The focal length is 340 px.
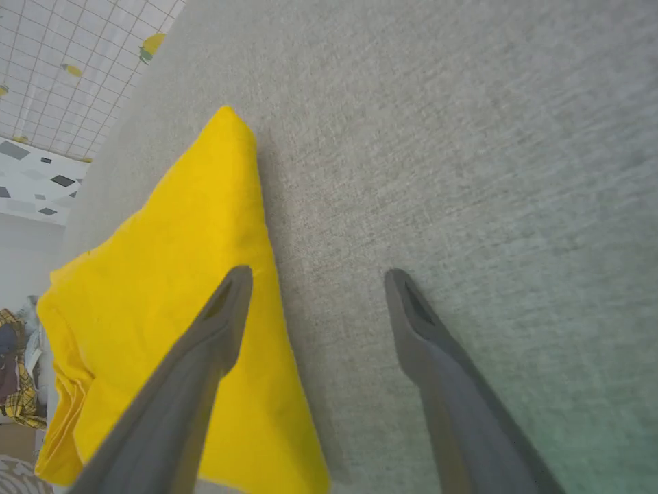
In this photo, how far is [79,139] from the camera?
3.456ft

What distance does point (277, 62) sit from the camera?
0.152m

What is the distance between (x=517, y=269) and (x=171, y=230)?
0.443 ft

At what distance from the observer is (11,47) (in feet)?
2.415

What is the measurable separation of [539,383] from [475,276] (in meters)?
0.027

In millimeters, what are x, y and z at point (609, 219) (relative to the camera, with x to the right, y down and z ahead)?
(59, -6, 74)

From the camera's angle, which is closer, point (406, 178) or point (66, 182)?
point (406, 178)

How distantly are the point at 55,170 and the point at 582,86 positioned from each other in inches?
60.37

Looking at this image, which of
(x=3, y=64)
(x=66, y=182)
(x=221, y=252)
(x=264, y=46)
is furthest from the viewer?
(x=66, y=182)

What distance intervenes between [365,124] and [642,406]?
0.328 feet

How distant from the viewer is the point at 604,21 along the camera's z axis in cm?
7.7

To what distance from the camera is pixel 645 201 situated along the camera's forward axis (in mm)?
71

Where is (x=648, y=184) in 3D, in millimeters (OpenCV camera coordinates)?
(65, -13, 70)

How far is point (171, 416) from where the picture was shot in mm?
59

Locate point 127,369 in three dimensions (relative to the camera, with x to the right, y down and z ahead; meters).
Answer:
(-0.109, 0.067, 0.176)

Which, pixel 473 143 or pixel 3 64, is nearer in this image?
pixel 473 143

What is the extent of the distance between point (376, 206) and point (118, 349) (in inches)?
6.55

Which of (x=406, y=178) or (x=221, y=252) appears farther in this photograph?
(x=221, y=252)

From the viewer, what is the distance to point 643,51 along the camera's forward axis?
0.072 metres

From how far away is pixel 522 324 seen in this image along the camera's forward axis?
0.082 meters

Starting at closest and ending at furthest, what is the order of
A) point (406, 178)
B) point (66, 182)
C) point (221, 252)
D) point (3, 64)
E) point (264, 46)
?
point (406, 178), point (221, 252), point (264, 46), point (3, 64), point (66, 182)

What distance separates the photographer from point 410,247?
0.100 metres

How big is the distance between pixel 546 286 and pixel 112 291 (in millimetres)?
202
